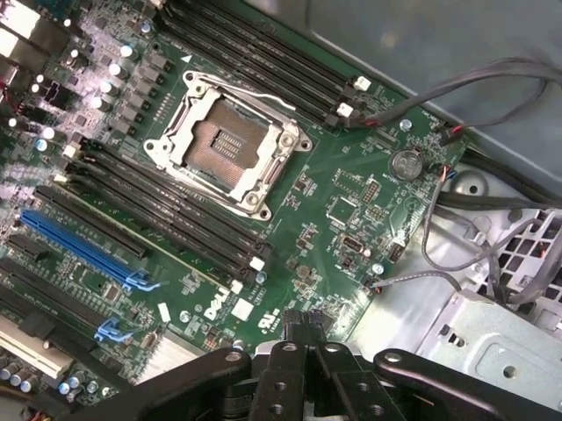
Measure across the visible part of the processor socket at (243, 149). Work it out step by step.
True span ≈ 8.4 cm
Edges: (176, 110), (281, 171)
Span in pixels = sqrt((281 - 176)^2 + (171 - 110)^2) = 121 px
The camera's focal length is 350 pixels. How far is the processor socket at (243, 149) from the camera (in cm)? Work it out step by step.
Distance = focal length * true span / span in pixels = 350 * 8.4 / 121 = 24.3 cm
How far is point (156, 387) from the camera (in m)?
0.084
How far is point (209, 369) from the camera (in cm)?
9.2
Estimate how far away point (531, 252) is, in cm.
21.9
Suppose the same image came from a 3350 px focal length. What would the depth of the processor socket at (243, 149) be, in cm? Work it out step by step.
Distance = focal length * true span / span in pixels = 3350 * 8.4 / 121 = 232.6 cm
